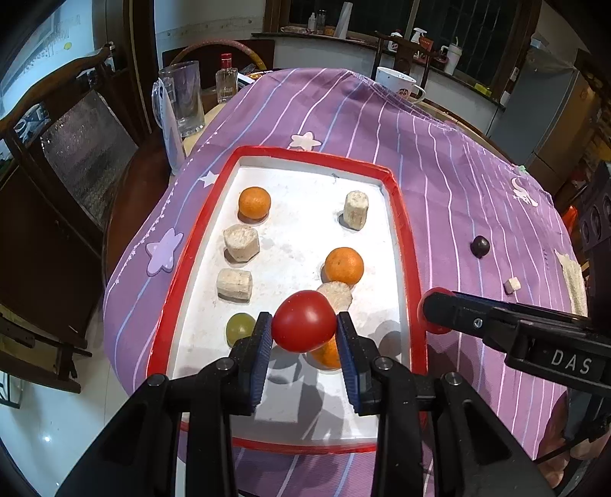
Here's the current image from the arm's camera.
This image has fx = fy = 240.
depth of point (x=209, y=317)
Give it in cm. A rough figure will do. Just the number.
18
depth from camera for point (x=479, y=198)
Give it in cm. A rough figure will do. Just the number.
33
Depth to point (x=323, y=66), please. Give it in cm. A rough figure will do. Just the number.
117
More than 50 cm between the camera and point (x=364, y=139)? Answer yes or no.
No
